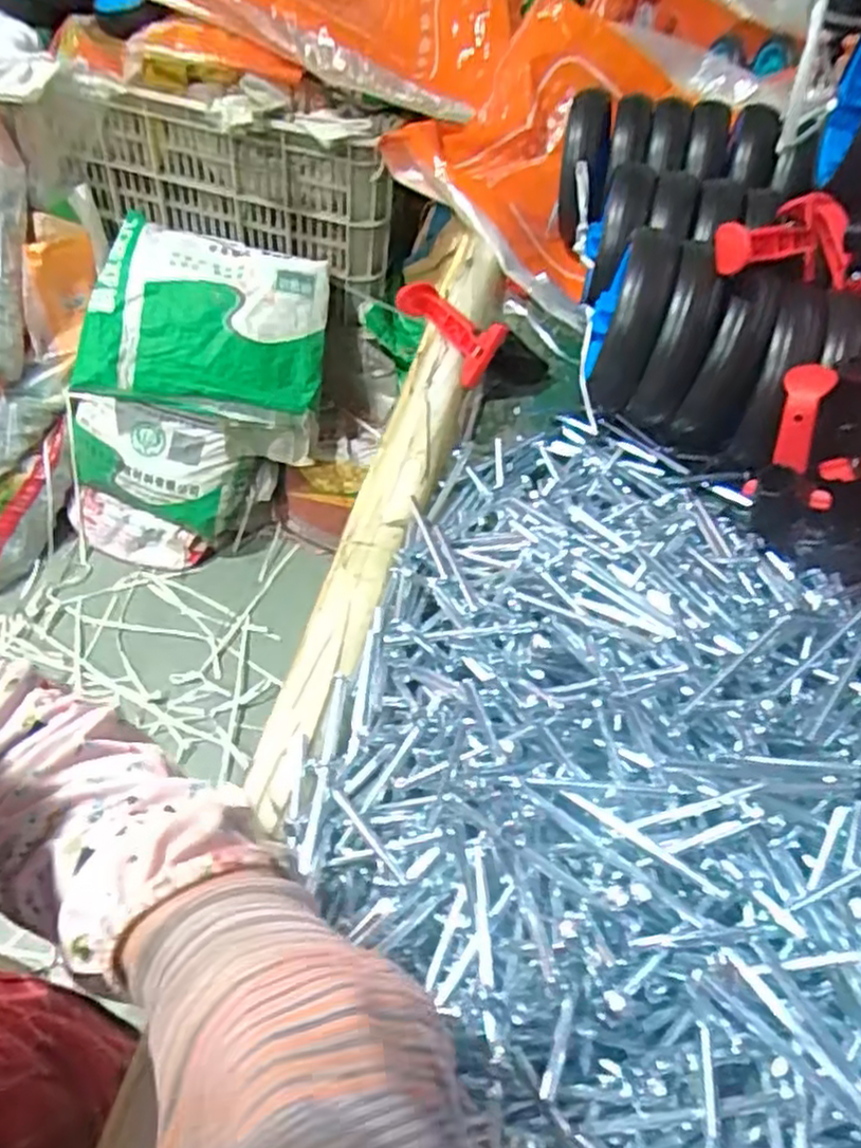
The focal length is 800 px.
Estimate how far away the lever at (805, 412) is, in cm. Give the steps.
Endpoints: (815, 364), (780, 466)
Real span ≈ 7.2 cm
Span in the image = √((815 - 780)² + (466 - 364)²) = 108 px
Distance = focal length · real span / span in the image = 800 · 7.2 / 108 = 53.3 cm
